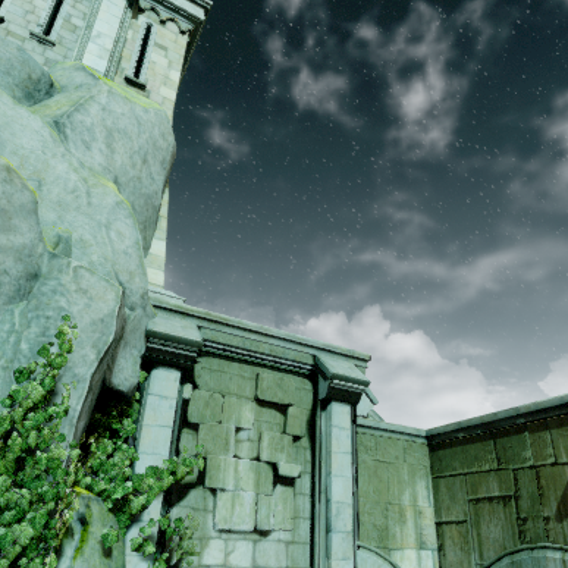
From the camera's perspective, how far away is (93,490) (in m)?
6.09

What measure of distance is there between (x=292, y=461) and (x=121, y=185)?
592cm

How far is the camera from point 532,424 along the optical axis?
8.51 meters

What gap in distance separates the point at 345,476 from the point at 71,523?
486cm

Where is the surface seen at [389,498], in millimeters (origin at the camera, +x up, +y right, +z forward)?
(-4565, 2242, 9477)

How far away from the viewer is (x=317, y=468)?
27.7 feet

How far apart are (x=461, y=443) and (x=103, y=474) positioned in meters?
7.27

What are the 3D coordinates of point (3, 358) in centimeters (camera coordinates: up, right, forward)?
(-84, -304, 515)

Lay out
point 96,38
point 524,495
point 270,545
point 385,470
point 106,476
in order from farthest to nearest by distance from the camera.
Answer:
point 96,38, point 385,470, point 524,495, point 270,545, point 106,476

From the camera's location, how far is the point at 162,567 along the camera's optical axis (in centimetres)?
641

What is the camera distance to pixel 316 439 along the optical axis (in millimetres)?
8710

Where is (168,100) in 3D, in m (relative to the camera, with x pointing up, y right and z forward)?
(4.28, -2.73, 11.74)

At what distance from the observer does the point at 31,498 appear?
4519mm

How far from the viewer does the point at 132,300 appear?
738cm

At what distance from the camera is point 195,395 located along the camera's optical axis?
8106 mm

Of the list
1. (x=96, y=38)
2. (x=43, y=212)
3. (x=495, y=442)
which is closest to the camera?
(x=43, y=212)

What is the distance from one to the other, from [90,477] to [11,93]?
6.62m

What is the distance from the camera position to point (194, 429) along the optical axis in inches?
311

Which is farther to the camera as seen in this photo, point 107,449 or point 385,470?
point 385,470

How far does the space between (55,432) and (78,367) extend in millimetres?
792

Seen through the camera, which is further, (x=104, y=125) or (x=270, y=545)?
(x=104, y=125)

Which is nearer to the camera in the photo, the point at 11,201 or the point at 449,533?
the point at 11,201

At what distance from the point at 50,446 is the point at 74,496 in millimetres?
595
